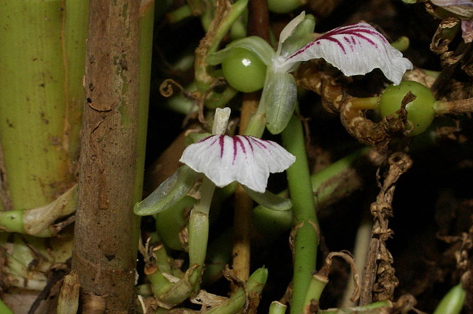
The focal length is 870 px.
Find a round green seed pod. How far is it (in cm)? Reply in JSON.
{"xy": [412, 108], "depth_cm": 15.7}
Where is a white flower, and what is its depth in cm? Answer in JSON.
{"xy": [351, 52], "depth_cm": 15.1}
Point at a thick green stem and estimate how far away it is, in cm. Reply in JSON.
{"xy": [199, 230], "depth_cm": 15.6}
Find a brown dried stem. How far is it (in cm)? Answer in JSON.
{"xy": [381, 234], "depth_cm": 17.1}
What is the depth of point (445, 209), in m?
0.218
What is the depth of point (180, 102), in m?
0.195
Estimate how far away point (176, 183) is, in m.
0.154
